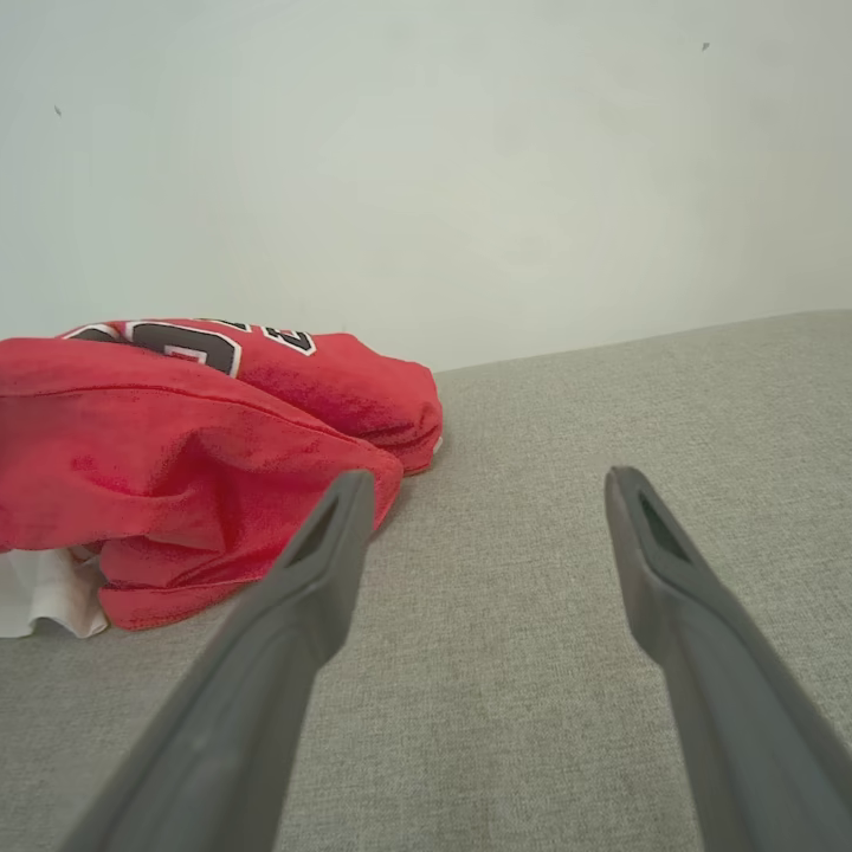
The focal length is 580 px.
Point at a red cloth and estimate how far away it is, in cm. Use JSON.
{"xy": [79, 441], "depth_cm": 21.0}
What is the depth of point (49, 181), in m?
0.53
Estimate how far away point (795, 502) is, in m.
0.26
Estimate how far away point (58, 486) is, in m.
0.21
